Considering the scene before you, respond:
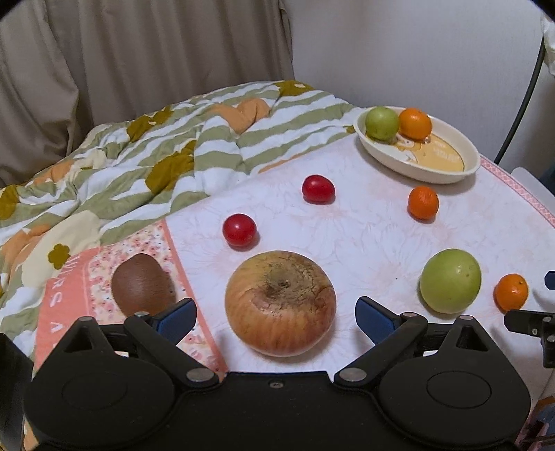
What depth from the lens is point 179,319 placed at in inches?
4.70

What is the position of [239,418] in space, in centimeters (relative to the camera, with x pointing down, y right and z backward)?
(3.9, -0.8, -4.7)

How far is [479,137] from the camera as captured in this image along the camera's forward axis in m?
0.607

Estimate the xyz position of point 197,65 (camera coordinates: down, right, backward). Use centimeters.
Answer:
(-91.2, -41.2, -106.9)

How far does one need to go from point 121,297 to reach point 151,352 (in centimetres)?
14.2

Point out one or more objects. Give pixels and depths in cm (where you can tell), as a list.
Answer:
- fuzzy kiwi (141, 284): 18.6 cm
- round plate (451, 170)
- smooth green apple (450, 280): 15.8 cm
- big wrinkled apple (280, 303): 14.1 cm

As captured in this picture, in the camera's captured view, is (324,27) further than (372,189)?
Yes

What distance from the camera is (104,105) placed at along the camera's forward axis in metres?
0.919

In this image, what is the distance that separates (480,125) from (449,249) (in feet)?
2.510

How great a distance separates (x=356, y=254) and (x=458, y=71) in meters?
0.810

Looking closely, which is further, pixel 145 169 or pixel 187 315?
pixel 145 169

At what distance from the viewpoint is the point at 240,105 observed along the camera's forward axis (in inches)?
33.63

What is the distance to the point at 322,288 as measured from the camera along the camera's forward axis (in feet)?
0.507

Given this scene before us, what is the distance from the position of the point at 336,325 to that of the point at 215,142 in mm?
611

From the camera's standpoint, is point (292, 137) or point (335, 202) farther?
point (292, 137)

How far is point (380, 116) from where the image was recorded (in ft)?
1.047

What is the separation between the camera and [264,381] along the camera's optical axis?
2.40 inches

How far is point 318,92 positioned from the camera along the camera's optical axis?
3.024ft
